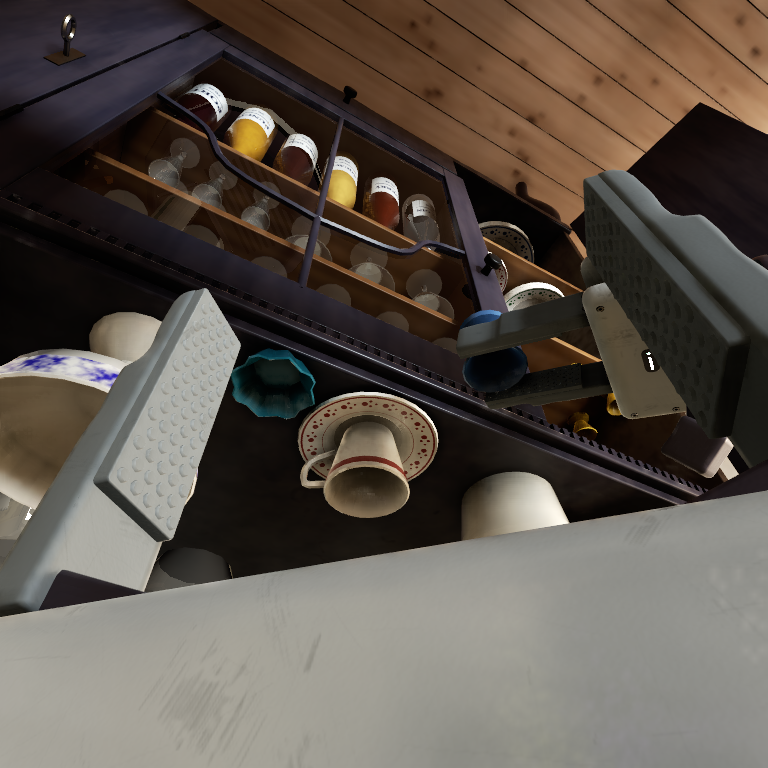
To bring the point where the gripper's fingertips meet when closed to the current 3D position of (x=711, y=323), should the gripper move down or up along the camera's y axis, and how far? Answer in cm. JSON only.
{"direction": "down", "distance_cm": 2.2}

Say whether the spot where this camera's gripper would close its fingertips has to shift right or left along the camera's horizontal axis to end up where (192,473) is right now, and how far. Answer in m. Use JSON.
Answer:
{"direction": "left", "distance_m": 0.047}

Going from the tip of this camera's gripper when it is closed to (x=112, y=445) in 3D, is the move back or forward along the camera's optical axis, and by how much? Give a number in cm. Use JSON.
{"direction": "back", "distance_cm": 4.2}

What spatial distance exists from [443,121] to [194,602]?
69.63 inches

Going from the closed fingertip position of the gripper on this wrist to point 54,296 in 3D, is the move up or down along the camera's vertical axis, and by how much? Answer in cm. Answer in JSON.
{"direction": "up", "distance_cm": 3.5}

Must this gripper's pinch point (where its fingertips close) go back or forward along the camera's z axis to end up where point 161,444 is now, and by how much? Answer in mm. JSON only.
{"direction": "back", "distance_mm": 33}

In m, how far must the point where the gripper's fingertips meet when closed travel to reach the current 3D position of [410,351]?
0.377

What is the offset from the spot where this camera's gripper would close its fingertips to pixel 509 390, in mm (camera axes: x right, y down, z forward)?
(91, 36, 232)

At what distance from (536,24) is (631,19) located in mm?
265

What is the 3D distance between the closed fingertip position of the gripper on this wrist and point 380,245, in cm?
54.9

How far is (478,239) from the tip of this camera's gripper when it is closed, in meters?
0.799

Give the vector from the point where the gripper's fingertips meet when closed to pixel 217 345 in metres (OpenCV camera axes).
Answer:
(-0.050, 0.021, 0.001)

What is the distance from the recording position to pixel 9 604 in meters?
0.077

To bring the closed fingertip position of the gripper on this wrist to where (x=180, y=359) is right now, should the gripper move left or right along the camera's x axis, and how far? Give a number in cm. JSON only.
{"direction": "left", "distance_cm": 5.3}

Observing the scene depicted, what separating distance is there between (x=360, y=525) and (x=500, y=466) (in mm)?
178

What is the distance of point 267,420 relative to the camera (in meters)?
0.469

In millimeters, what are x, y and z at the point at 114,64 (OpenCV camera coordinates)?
(-350, -415, 656)

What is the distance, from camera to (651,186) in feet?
3.825

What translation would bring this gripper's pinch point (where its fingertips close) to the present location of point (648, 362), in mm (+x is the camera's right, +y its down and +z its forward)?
(155, 19, 158)

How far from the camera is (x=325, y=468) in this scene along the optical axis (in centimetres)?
49.6
